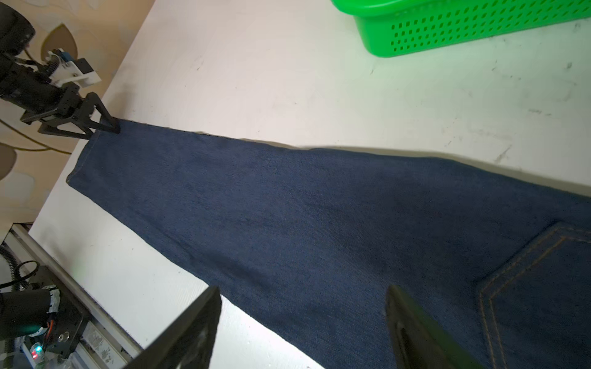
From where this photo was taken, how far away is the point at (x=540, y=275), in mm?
Somewhere near 158 millimeters.

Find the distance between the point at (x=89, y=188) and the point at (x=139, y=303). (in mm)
Looks like 281 millimeters.

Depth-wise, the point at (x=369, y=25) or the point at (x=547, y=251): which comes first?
The point at (x=547, y=251) is closer to the camera.

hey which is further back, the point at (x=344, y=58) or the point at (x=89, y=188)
That would be the point at (x=89, y=188).

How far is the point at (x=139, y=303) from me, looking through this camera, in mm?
I'd estimate 303 millimeters.

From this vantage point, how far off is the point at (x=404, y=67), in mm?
264 millimeters or so.

